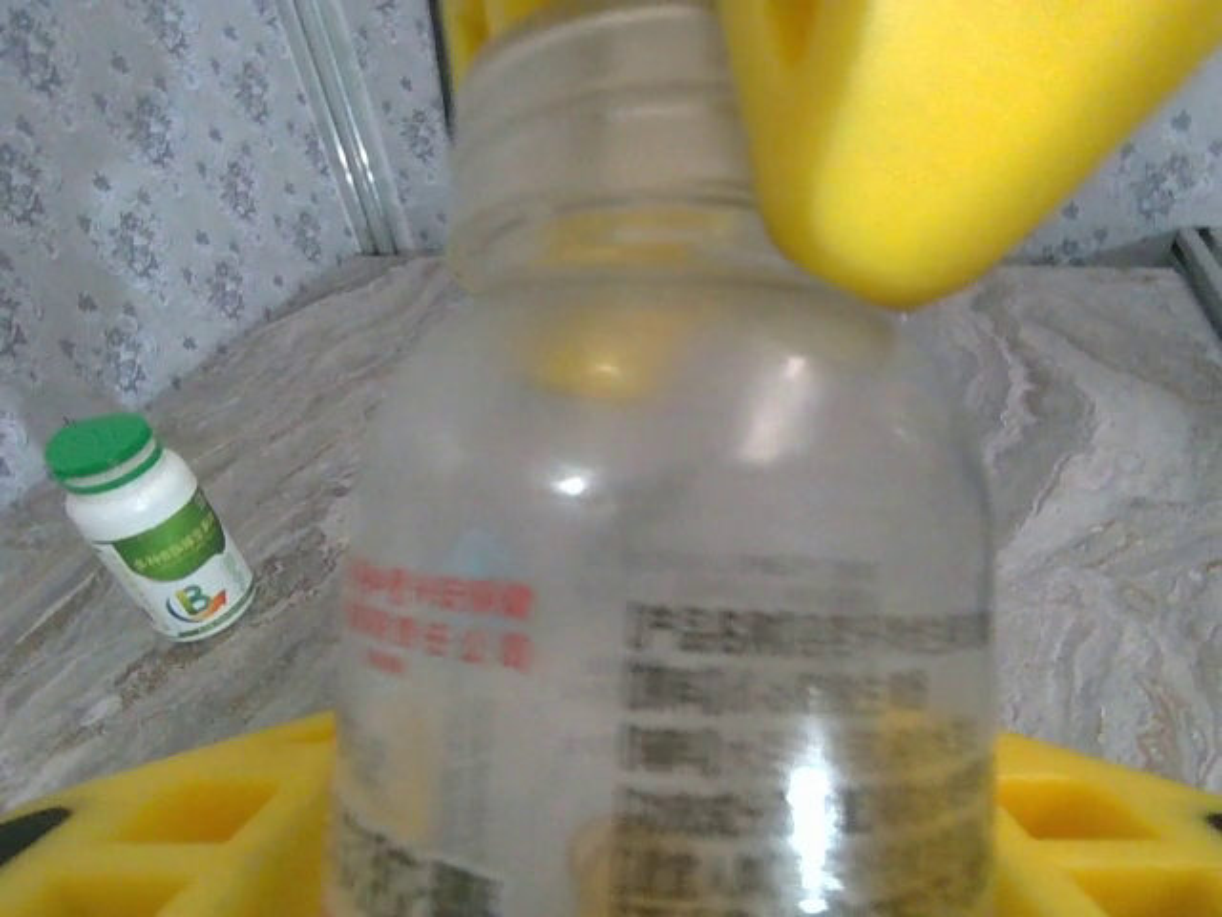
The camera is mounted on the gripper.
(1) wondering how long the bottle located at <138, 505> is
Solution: 0.114 metres.
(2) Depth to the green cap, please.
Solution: 0.310 metres.
